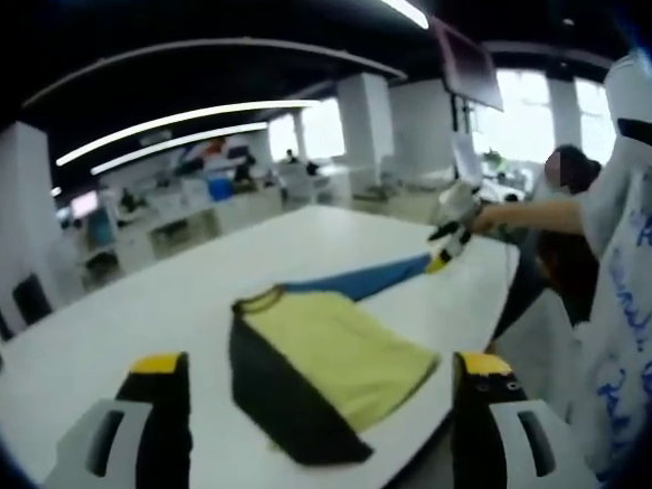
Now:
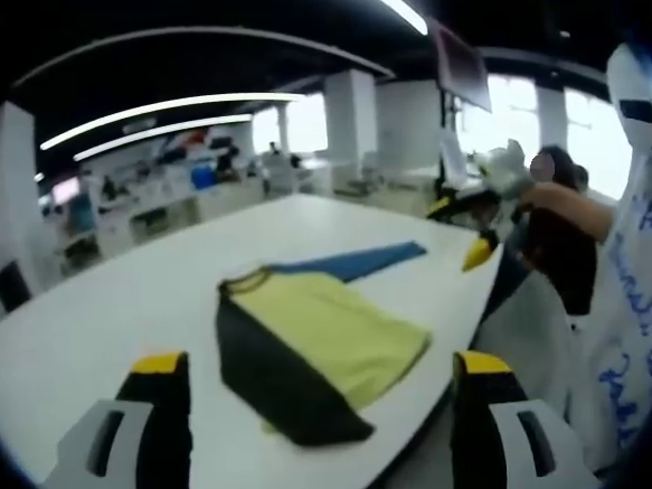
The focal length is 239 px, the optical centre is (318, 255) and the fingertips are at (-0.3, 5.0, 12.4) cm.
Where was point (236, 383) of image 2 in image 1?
[245, 402]
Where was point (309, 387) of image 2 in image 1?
[312, 409]
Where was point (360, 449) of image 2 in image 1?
[360, 469]
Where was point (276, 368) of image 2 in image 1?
[283, 390]
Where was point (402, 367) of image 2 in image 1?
[405, 391]
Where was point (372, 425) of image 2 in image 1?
[371, 447]
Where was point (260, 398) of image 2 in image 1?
[266, 418]
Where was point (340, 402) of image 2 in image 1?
[342, 425]
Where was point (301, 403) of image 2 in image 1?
[304, 425]
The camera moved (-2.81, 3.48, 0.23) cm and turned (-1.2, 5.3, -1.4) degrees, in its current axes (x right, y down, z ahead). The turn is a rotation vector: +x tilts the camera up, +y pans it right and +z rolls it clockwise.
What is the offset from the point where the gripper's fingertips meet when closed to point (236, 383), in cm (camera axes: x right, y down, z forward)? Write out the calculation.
Match in image 1: (245, 402)
Lens distortion: too large to triangulate
Depth by eye: about 30.6 cm
Right of the camera: about -12.3 cm
Down from the camera: about 19.3 cm
From the fingertips = (right, down, depth) - fingertips = (-12.3, 19.3, 30.6) - (-0.3, 5.0, 12.4) = (-12.0, 14.3, 18.2) cm
Would closing now pinch that exact spot? no
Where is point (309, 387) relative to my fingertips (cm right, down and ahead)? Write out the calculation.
Match in image 1: (312, 409)
Lens distortion: significant, but it mostly cancels in the depth
Without the rotation = (312, 409) rotated by (1.2, -5.3, 1.4) degrees = (286, 403)
Parallax in x = 286 - 309 = -23 px
Pixels from centre = 286 - 318 = -32 px
Depth = (focal length * move right - pixels from centre * move ahead) / parallax = (239 * (-2.81) - (-32) * 0.23) / (-23) = (-671.59 - (-7.36)) / (-23) = -664.23 / (-23) = 28.9 cm
Right of the camera: about -1.3 cm
Down from the camera: about 18.1 cm
From the fingertips = (right, down, depth) - fingertips = (-1.3, 18.1, 28.9) - (-0.3, 5.0, 12.4) = (-1.0, 13.1, 16.5) cm
Would closing now pinch that exact spot? no
